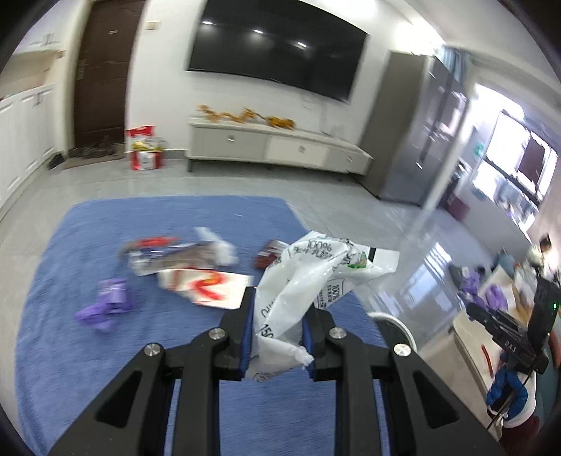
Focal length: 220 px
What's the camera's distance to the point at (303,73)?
59.0 inches
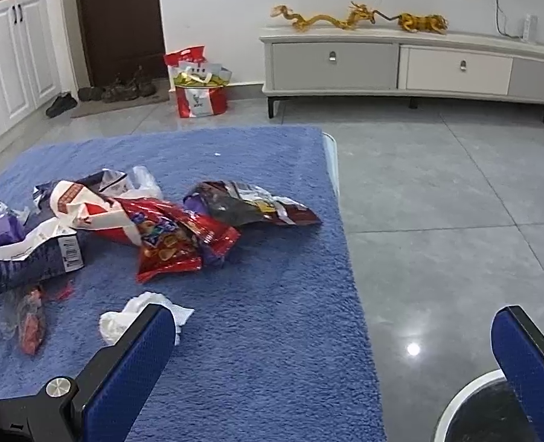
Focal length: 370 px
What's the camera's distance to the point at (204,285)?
11.9 inches
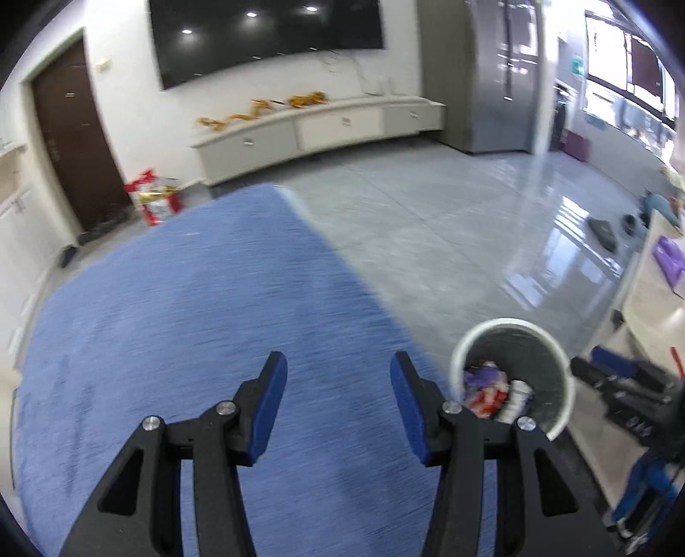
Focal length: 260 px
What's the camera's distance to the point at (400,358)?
4.2 inches
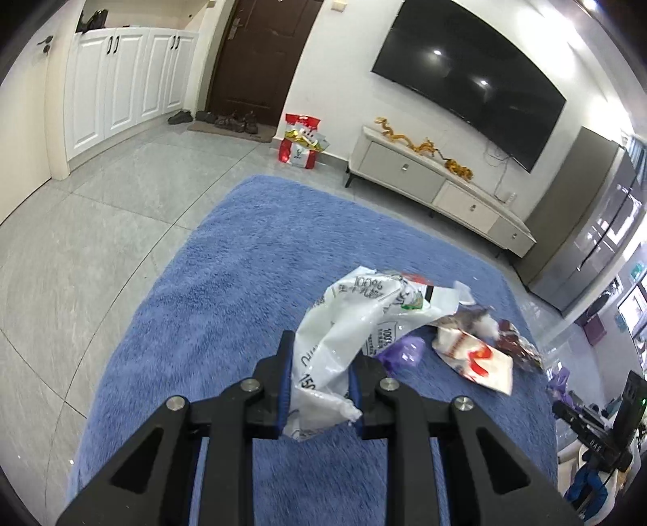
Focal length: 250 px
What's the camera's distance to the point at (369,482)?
5.6 inches
